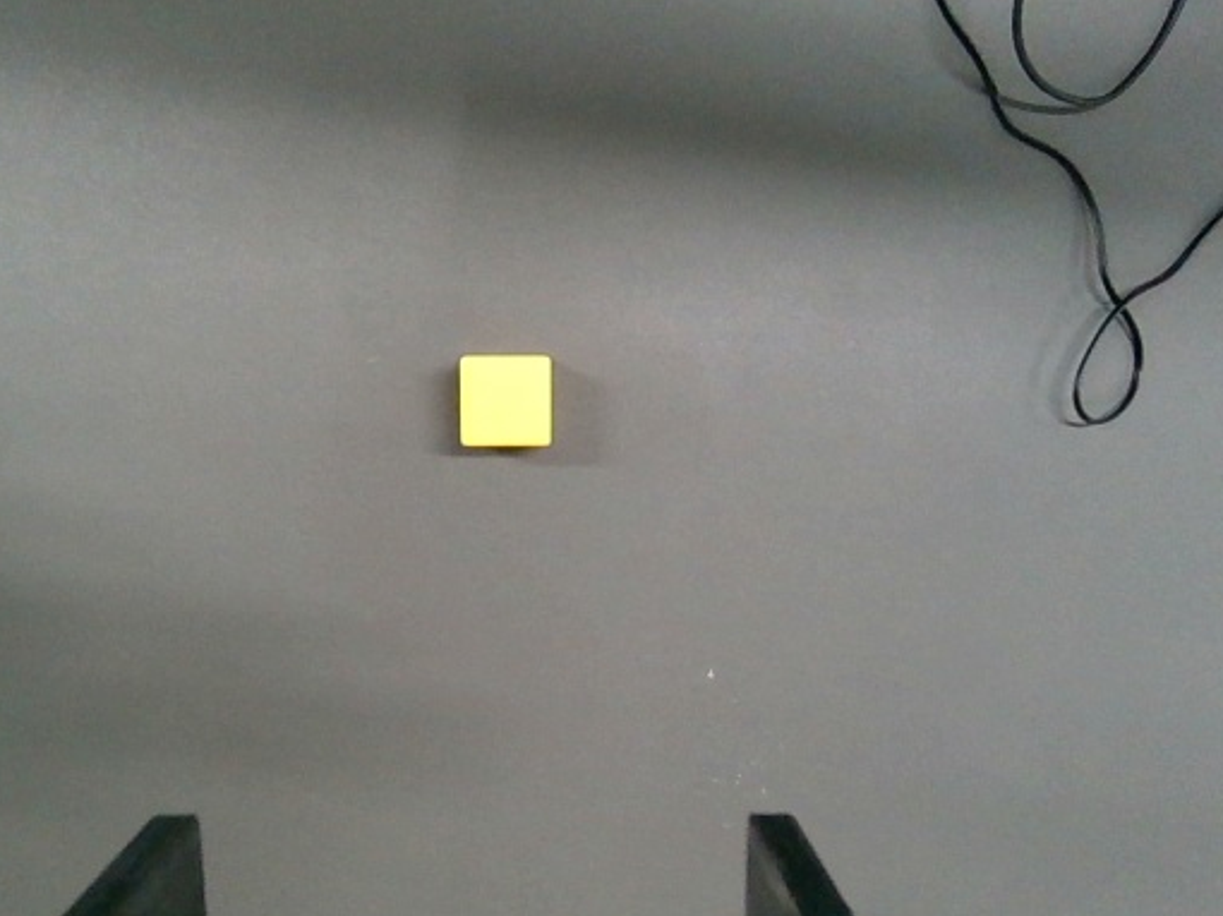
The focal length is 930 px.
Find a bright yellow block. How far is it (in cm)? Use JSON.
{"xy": [502, 389], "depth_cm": 51.9}
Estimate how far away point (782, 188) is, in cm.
54.7
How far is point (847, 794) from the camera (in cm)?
60.1
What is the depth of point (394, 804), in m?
0.60
